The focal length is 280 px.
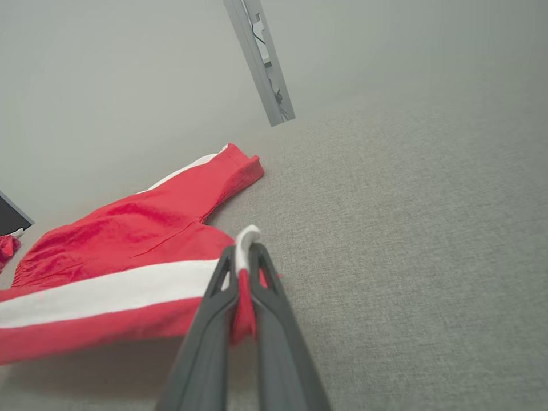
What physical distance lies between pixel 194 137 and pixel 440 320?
75.5 centimetres

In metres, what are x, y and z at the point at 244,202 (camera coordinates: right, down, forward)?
(-0.032, -0.003, 0.292)

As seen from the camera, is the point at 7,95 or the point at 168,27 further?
the point at 7,95

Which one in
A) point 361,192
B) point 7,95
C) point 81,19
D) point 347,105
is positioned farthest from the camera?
point 7,95

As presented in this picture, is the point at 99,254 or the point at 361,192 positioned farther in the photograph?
the point at 99,254

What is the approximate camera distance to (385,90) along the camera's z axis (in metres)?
0.418

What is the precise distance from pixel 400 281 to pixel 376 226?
48mm

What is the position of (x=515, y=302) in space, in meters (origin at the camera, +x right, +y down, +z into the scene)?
(0.122, 0.049, 0.151)

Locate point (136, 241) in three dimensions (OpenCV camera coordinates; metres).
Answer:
(-0.144, 0.038, 0.280)

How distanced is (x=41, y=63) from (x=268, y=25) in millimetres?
577

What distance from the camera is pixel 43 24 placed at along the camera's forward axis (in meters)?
0.623

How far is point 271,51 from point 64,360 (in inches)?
27.66

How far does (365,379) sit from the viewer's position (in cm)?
14.2

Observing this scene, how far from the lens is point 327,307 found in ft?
0.586

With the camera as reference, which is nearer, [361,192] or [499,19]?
[361,192]

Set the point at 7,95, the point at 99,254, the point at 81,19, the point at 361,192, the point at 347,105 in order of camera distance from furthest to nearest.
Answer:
the point at 7,95 → the point at 81,19 → the point at 347,105 → the point at 99,254 → the point at 361,192

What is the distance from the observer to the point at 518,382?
0.125 meters

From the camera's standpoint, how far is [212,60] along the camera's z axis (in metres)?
0.685

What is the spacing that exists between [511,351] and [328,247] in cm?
11.2

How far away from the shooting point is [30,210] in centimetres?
93.7

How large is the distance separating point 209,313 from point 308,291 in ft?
0.425

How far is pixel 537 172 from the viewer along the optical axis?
0.682 feet

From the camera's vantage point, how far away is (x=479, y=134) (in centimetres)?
26.0
